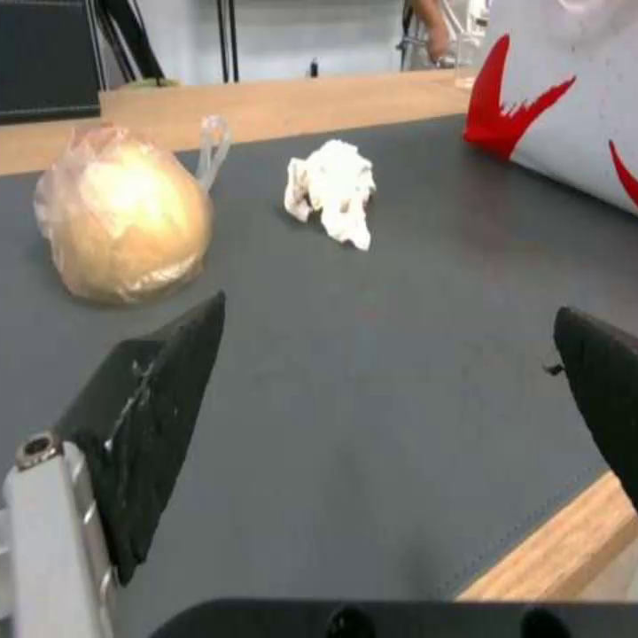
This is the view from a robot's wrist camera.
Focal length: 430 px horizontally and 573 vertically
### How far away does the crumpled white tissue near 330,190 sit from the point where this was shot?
29.9 centimeters

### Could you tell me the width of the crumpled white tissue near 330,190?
6.5 centimeters

